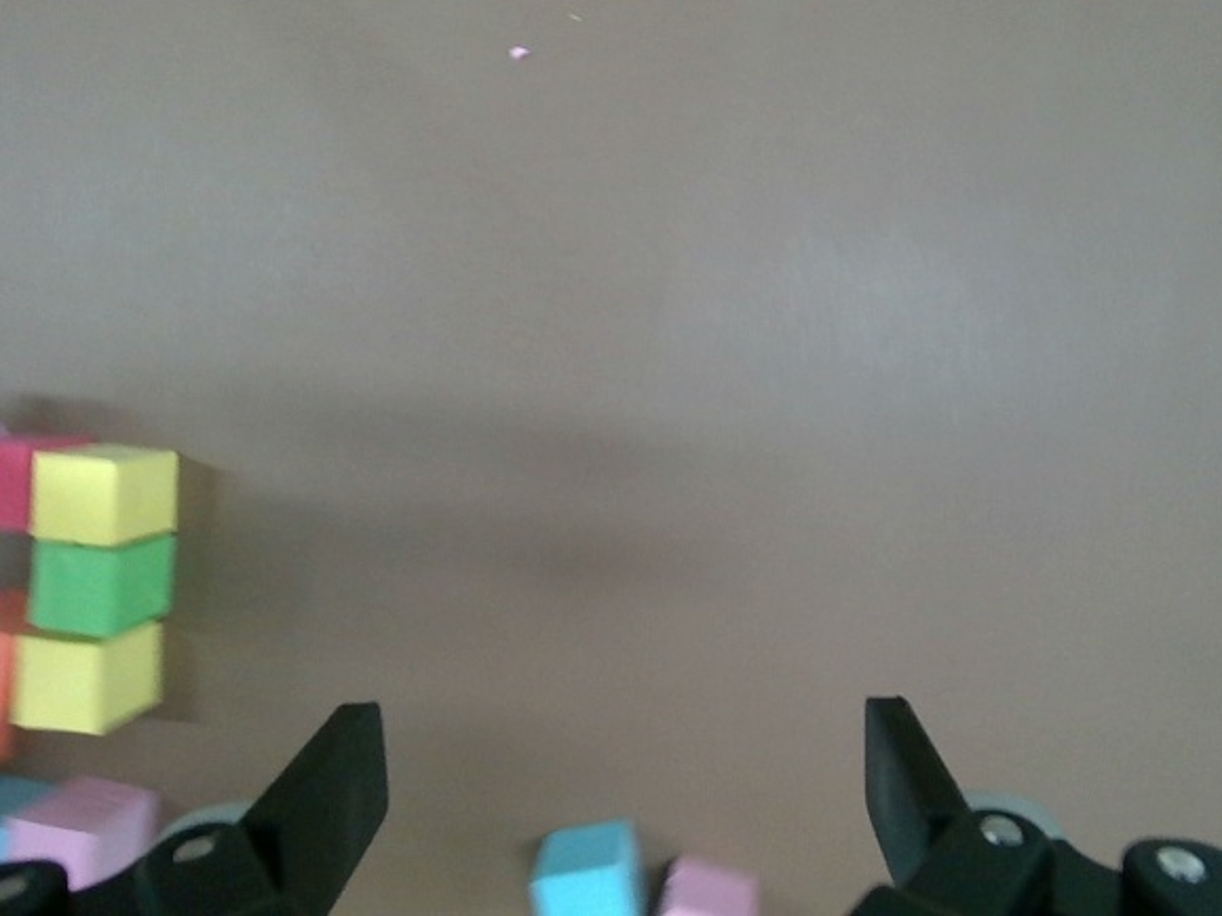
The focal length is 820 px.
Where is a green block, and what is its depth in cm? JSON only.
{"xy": [91, 589], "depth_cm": 55.1}
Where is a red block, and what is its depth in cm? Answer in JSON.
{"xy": [15, 446], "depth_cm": 55.3}
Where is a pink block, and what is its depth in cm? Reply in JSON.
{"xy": [705, 879], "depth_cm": 58.3}
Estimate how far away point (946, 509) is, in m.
0.565
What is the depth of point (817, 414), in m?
0.568
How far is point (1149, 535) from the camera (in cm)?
55.6
